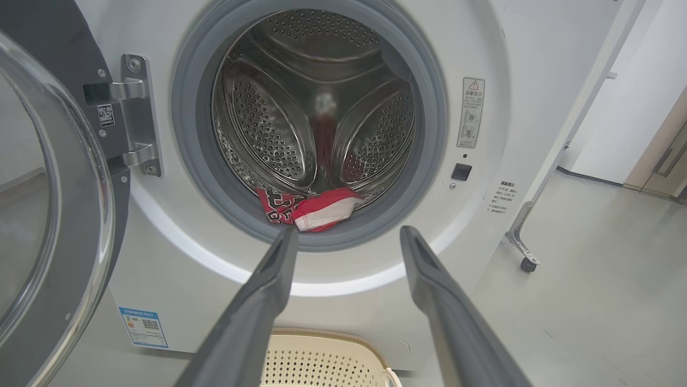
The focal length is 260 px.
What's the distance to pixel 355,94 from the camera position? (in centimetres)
approximately 50.9 cm
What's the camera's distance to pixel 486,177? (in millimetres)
approximately 309 mm
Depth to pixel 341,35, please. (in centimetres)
approximately 44.5 cm
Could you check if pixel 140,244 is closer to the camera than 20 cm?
no
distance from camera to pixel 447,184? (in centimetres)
approximately 32.3 cm
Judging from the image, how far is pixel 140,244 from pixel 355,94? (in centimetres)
approximately 42.5 cm
